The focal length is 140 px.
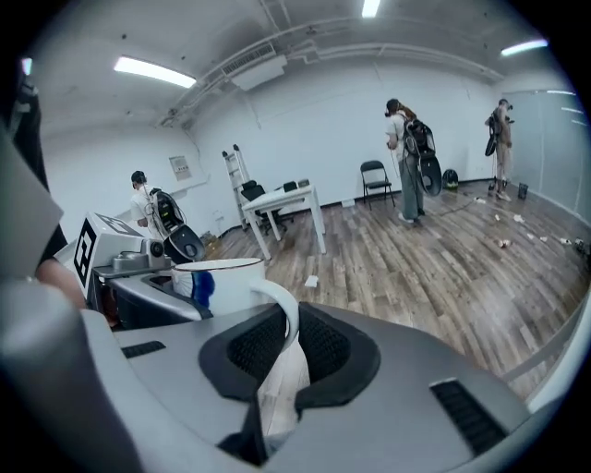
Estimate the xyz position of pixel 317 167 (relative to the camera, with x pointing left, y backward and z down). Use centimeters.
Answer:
(-49.9, -269.8, -136.0)

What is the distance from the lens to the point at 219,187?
10.725 ft

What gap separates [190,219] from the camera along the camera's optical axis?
9.065ft

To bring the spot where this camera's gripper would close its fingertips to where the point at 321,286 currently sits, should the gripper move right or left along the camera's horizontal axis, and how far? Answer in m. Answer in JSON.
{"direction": "right", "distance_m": 0.265}

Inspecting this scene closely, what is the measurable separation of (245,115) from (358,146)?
2.507 meters

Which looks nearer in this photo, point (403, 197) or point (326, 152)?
point (403, 197)

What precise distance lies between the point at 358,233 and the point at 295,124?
8.027ft

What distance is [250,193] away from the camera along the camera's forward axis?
8.862 ft

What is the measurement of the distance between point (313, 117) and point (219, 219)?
3292mm

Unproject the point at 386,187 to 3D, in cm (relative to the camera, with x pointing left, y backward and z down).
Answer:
(-195.9, -253.0, -95.5)

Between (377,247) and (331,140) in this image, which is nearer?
(377,247)

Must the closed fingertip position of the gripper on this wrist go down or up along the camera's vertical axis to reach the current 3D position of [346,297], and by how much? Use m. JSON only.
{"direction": "down", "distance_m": 0.457}

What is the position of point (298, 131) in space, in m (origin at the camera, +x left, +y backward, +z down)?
(-0.115, -2.453, -2.061)

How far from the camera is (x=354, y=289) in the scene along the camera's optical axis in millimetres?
1051

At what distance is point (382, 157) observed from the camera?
2329mm

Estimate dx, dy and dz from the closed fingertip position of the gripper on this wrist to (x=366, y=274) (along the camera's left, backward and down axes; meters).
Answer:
(-0.661, -1.031, 0.318)

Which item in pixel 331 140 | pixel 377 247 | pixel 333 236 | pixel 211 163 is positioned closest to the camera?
pixel 377 247

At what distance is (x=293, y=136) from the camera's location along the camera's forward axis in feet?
8.244

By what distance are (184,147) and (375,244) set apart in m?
4.436

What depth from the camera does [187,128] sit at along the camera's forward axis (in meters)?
2.645

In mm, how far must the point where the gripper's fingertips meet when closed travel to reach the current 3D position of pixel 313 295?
1148

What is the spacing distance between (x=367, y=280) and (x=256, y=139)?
10.667ft

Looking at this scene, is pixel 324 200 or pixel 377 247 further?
pixel 324 200

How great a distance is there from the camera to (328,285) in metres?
1.185

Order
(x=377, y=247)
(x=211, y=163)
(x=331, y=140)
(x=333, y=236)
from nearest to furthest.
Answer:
(x=377, y=247)
(x=333, y=236)
(x=331, y=140)
(x=211, y=163)

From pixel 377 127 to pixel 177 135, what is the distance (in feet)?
14.800

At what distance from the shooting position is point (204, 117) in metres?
2.513
